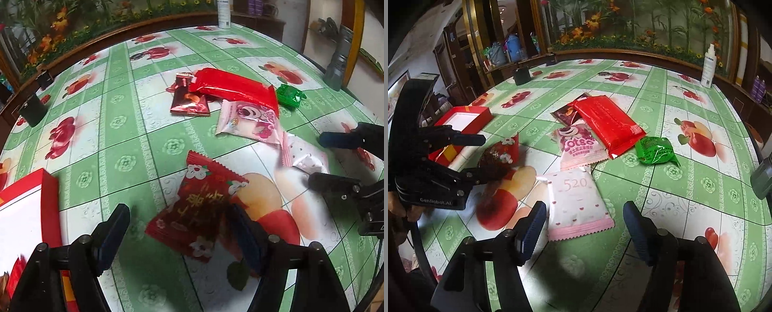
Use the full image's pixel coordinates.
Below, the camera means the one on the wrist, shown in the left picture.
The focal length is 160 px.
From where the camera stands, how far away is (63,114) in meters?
0.23

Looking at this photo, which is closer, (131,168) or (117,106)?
(131,168)

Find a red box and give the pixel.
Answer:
(14, 213)

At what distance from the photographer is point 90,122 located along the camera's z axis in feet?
0.66

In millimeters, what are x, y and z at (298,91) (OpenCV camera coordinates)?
(152, -91, 183)

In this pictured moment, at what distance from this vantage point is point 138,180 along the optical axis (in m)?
0.14

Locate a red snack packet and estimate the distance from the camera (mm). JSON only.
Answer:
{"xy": [200, 208], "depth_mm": 126}

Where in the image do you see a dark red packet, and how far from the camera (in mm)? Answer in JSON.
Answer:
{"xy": [189, 102], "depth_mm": 185}

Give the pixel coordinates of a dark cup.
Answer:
(32, 112)

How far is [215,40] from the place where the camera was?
354mm

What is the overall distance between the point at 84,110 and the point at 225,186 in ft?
0.80

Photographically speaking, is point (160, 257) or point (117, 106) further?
point (117, 106)

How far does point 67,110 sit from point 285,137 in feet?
1.11

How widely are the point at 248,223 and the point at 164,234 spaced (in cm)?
6.5

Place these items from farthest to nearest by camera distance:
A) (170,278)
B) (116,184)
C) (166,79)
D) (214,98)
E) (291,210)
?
(166,79), (214,98), (116,184), (291,210), (170,278)

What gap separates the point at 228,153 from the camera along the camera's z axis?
0.15m

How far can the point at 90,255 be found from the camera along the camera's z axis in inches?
2.26

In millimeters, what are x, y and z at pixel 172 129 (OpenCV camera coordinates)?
(-21, -30, 177)

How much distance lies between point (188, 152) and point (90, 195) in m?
0.11

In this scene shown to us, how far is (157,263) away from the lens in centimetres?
10.2

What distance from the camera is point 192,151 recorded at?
0.517 feet
